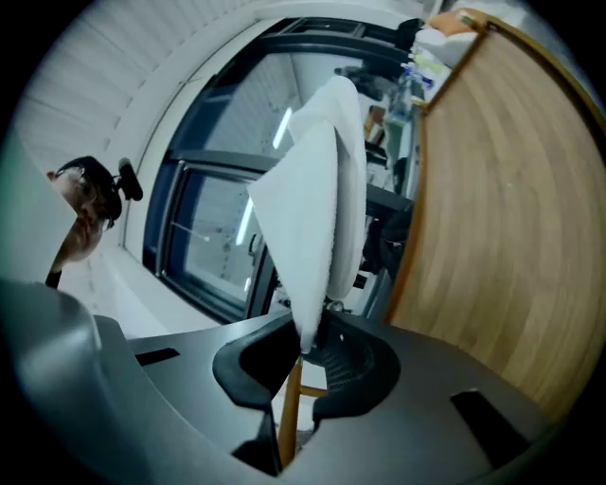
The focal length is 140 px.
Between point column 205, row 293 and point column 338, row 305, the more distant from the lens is point column 338, row 305.
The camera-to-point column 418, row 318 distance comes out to 0.144 meters.
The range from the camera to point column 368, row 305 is 0.773 meters.
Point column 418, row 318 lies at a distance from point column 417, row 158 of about 0.839 meters.
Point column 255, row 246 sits 0.732 meters from the camera.
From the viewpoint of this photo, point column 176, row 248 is 0.814 meters away.
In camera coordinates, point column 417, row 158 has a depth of 0.596 meters.
